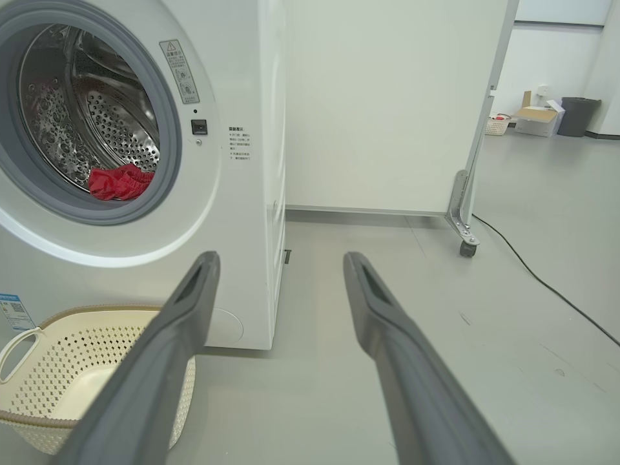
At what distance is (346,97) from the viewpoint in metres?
0.928

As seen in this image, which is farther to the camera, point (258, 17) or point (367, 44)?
point (367, 44)

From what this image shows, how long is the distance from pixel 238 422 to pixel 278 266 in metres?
0.323

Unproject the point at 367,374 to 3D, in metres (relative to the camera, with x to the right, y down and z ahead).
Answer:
(0.107, 0.271, 0.624)

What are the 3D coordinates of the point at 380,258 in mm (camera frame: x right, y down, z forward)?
(205, 76, 989)

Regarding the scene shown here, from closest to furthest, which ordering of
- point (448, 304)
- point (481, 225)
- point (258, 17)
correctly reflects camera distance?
point (258, 17)
point (448, 304)
point (481, 225)

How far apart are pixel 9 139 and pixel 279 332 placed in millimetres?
604

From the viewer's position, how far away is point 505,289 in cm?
90.2

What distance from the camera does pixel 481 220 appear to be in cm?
126.2

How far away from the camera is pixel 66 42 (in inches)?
23.81

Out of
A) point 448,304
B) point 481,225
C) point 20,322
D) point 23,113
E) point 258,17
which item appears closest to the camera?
point 258,17

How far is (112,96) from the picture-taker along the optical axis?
0.698m

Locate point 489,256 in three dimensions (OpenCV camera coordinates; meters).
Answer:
(0.543, 0.074, 1.045)

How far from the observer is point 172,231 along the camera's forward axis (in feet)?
1.613

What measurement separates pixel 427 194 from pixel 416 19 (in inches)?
19.89

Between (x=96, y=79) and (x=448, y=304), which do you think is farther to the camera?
(x=448, y=304)

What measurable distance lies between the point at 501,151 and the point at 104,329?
2.375 m

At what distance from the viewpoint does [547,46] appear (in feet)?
8.452

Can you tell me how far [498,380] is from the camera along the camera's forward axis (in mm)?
643

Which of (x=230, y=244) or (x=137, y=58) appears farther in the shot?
(x=230, y=244)

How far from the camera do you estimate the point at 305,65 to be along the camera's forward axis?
2.897 ft

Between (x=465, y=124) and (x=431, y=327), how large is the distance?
59.3 cm

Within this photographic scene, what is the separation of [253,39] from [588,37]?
10.836 feet
